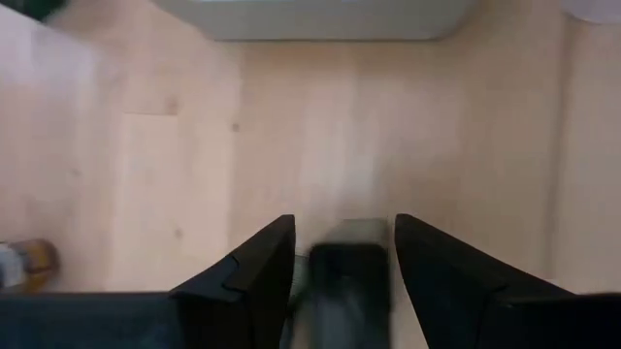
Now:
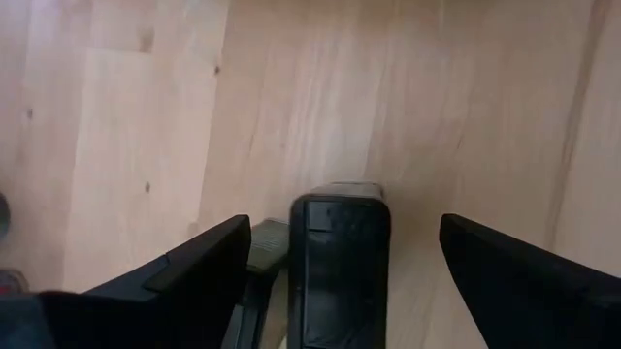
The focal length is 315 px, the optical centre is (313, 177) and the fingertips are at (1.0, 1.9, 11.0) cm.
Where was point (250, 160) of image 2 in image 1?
[267, 205]
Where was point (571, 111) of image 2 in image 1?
[554, 142]
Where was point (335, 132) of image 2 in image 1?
[342, 174]
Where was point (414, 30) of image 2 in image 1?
[407, 76]
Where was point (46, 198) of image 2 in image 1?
[90, 245]
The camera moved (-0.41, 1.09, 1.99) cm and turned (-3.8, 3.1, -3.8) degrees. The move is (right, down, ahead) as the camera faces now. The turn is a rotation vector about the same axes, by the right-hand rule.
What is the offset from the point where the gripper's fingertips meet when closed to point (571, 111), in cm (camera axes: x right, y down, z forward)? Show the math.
In image 1: (554, 142)
Lens distortion: small
Corrected for the turn = (554, 142) rotated by (3.8, -3.1, 3.8) degrees = (532, 138)
Parallax in x = 532 - 571 = -39 px
Pixels from centre = 532 - 313 = 219 px
Depth = (focal length * move right - pixels from centre * move ahead) / parallax = (315 * (-0.41) - 219 * 1.99) / (-39) = (-129.15 - 435.81) / (-39) = -564.96 / (-39) = 14.5 cm
Right of the camera ≈ 12.1 cm
Down from the camera ≈ -3.1 cm
From the fingertips = (right, down, depth) - fingertips = (12.1, -3.1, 14.5) - (1.0, 1.9, 11.0) = (11.1, -5.0, 3.5) cm
Between the fingers? no
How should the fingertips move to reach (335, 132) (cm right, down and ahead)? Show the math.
In image 1: (342, 174)
Lens distortion: small
Corrected for the turn = (342, 174) rotated by (3.8, -3.1, 3.8) degrees = (326, 154)
Parallax in y = 154 - 132 = 22 px
Pixels from centre = 154 - 177 = -23 px
Depth = (focal length * move down - pixels from centre * move ahead) / parallax = (315 * 1.09 - (-23) * 1.99) / 22 = (343.35 - (-45.77)) / 22 = 389.12 / 22 = 17.7 cm
Right of the camera = (x - centre x) * depth / focal length = (335 - 313) * 17.7 / 315 = 1.2 cm
Down from the camera = (y - centre y) * depth / focal length = (132 - 177) * 17.7 / 315 = -2.5 cm
From the fingertips = (right, down, depth) - fingertips = (1.2, -2.5, 17.7) - (1.0, 1.9, 11.0) = (0.2, -4.4, 6.7) cm
Between the fingers? no
